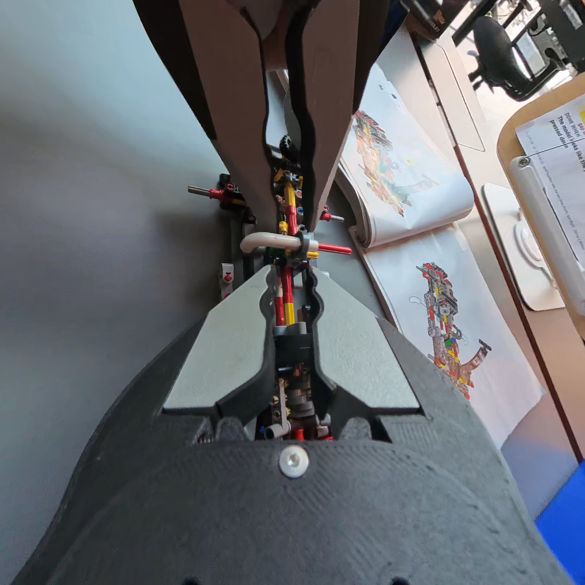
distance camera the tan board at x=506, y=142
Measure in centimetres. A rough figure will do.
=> 33 cm
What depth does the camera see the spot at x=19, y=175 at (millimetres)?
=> 147 mm
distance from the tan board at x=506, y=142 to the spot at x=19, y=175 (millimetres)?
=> 509 mm
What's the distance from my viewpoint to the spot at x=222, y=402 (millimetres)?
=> 65 mm
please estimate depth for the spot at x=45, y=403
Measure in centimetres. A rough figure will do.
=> 13 cm
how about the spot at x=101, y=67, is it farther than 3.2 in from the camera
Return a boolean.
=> true
